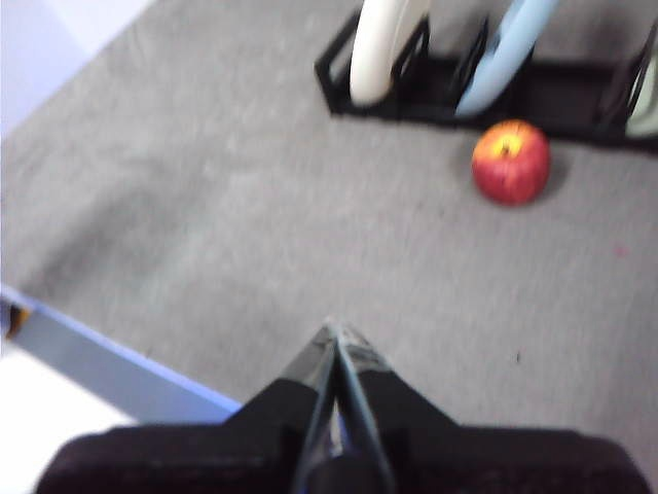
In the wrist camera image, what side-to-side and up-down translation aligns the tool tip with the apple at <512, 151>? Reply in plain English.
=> Needs 15.6 centimeters right and 0.1 centimeters up to point at the apple at <512, 151>.
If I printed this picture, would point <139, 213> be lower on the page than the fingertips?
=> No.
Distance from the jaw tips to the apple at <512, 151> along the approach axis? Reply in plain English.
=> Around 30.0 centimeters to go.
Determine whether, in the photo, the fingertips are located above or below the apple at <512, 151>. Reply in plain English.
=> The fingertips appear below the apple at <512, 151> in the photo.
